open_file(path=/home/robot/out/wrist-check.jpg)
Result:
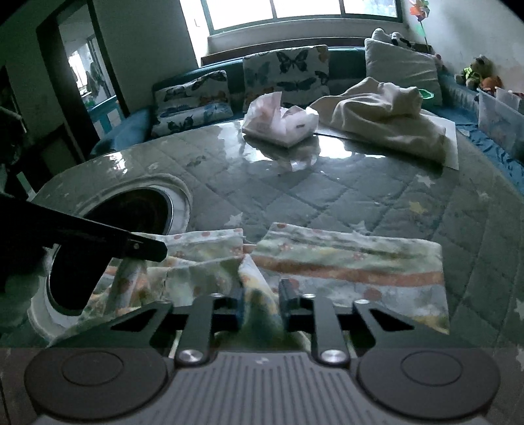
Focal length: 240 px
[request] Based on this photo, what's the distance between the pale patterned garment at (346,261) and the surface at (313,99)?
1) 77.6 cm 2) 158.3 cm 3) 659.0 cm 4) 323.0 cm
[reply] 2
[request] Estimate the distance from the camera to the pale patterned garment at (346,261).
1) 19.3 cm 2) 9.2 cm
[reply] 1
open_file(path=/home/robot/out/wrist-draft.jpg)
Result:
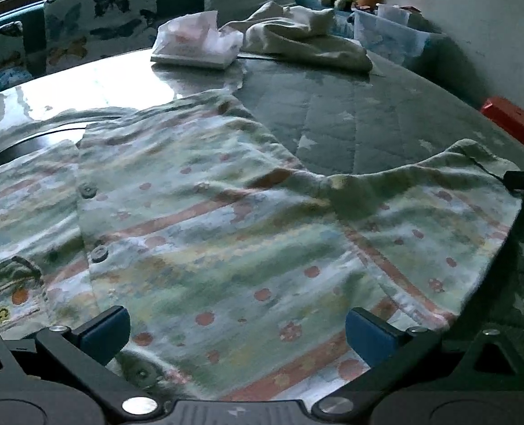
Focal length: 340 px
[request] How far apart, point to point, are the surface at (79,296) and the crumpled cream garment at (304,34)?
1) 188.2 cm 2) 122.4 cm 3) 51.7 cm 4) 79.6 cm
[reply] 3
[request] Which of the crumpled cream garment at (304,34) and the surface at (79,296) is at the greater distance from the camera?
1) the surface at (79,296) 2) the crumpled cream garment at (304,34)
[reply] 2
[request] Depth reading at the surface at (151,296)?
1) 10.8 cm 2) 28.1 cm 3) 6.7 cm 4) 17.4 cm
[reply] 4
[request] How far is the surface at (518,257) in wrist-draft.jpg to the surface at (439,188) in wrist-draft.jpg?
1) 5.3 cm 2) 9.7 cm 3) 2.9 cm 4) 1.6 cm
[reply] 2
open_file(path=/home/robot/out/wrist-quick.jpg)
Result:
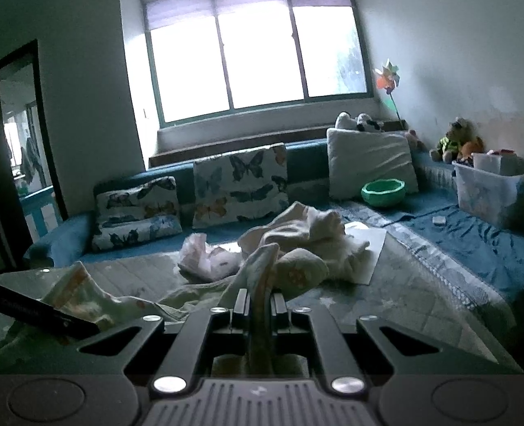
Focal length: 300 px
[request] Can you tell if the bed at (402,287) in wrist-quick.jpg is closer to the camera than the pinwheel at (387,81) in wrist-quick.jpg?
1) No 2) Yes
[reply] 2
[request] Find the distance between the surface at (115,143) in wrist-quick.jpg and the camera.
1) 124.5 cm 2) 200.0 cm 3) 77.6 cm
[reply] 2
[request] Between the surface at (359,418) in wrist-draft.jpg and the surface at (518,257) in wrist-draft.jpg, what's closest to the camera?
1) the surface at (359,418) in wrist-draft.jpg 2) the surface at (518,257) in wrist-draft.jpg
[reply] 1
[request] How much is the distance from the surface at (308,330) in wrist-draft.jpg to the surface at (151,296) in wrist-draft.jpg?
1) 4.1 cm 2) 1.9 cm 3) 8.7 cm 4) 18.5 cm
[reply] 3
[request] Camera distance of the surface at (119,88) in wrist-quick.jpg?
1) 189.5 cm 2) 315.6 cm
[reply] 1
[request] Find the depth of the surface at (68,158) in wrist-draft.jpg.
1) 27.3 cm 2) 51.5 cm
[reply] 1
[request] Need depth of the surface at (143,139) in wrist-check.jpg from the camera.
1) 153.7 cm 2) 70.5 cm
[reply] 1
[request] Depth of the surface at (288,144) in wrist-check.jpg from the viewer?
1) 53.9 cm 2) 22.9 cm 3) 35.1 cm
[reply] 3
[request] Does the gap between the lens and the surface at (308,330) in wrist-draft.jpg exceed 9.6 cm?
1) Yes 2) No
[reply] 1
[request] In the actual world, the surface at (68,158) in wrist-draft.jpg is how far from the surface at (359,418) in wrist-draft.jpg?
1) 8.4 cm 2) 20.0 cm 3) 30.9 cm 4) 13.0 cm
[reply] 3
